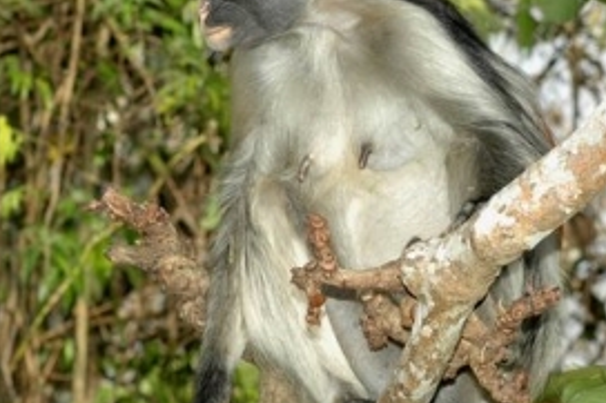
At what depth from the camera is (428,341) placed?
2.40 metres

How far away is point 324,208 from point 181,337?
80.1 inches

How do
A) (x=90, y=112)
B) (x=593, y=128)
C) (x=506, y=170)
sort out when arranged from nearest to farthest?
(x=593, y=128), (x=506, y=170), (x=90, y=112)

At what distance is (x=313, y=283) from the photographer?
2.33 meters

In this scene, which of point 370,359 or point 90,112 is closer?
point 370,359

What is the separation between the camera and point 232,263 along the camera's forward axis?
346cm

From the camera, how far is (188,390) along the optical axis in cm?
541

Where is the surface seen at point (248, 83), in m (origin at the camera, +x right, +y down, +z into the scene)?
(-0.10, -0.21, 3.55)

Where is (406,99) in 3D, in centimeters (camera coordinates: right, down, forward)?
(18, -18, 339)

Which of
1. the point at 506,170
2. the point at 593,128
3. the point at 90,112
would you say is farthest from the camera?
the point at 90,112

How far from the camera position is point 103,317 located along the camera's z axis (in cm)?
539

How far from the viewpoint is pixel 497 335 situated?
7.61 ft

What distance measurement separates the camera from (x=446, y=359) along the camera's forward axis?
8.00 feet

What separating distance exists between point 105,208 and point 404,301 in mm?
419

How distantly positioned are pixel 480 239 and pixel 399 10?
1.29m

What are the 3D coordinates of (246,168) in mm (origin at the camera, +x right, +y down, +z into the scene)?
(-101, -60, 3522)

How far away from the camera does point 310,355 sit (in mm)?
3364

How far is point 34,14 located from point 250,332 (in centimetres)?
191

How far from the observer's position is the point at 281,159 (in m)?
3.48

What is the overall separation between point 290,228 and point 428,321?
1030mm

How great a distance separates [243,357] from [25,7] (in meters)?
1.88

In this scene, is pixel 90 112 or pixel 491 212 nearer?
pixel 491 212

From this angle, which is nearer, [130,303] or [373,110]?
[373,110]
